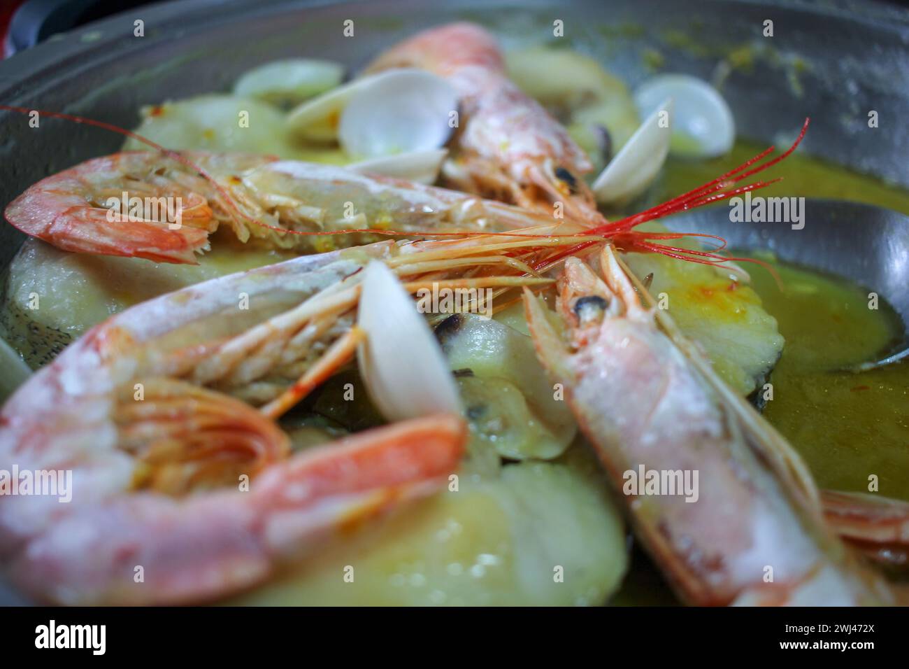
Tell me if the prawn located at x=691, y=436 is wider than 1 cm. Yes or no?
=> Yes.
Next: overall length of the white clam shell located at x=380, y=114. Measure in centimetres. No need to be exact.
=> 4 cm.
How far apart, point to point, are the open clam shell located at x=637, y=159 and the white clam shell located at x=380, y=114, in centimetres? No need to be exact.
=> 7 cm.
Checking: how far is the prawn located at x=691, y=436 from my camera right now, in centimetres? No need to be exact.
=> 16 cm.
